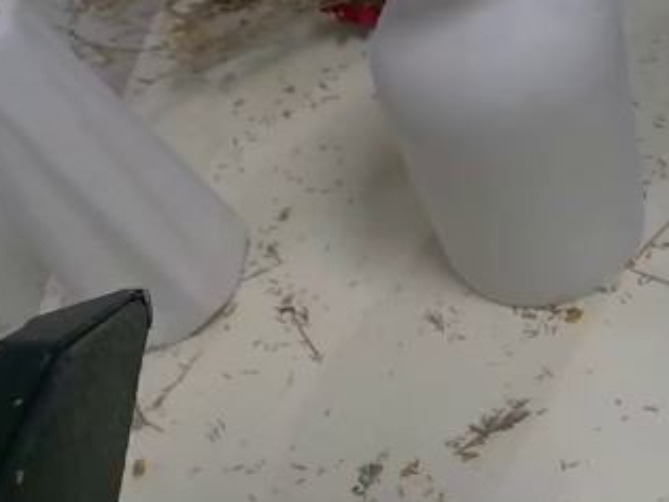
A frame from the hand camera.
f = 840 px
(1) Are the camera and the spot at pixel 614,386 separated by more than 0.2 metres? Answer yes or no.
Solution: Yes.
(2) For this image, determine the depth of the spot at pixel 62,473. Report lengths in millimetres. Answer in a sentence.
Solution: The camera is separated from the spot at pixel 62,473 by 75 millimetres.
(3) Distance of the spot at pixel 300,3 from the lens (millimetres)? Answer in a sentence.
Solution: The camera is separated from the spot at pixel 300,3 by 458 millimetres.
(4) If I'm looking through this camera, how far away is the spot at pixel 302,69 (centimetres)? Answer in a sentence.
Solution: The distance from the camera to the spot at pixel 302,69 is 42.4 centimetres.
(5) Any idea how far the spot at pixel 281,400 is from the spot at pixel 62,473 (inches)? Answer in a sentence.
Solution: The distance of the spot at pixel 281,400 from the spot at pixel 62,473 is about 9.4 inches.
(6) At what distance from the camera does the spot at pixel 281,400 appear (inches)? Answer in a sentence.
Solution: Relative to the camera, the spot at pixel 281,400 sits at a depth of 12.2 inches.
